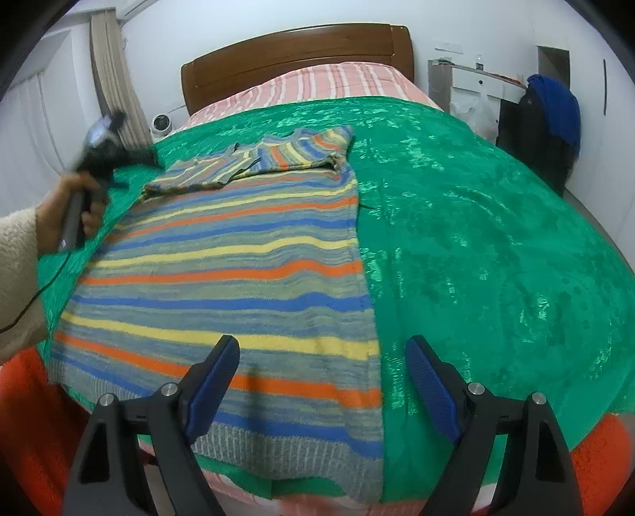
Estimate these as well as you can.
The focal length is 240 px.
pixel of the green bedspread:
[476, 238]
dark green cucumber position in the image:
Can't see any dark green cucumber.
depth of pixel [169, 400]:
2.4 inches.
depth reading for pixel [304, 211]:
8.3 inches.
